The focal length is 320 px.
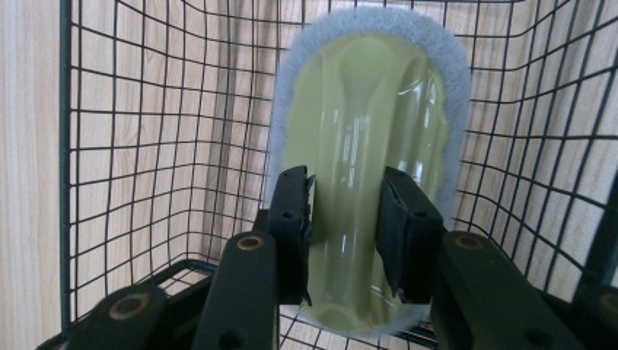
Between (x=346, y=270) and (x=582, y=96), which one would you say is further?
(x=582, y=96)

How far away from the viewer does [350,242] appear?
0.305 ft

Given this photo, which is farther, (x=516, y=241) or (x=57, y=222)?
(x=57, y=222)

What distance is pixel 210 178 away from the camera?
0.180m

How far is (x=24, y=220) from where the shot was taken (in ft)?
0.775

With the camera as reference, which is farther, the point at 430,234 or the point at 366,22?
the point at 366,22

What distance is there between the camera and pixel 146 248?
20.5 cm

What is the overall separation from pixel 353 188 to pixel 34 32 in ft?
0.800

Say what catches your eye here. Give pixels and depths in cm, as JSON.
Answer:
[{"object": "pale green scrubber", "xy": [365, 110], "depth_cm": 8.9}]

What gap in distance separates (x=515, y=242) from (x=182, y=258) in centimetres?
17.9

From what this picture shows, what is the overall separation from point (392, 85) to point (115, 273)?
0.223 metres

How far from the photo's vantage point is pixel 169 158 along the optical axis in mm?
187

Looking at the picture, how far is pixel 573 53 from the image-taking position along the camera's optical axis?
12.4 centimetres

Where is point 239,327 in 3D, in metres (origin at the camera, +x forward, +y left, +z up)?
(0.049, 0.011, -0.024)

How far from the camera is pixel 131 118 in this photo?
191 millimetres

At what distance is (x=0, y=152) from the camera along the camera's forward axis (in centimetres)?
23.2

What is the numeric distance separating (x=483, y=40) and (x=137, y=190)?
20.3 cm

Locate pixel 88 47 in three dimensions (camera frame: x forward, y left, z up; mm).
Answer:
(194, 137, 79)
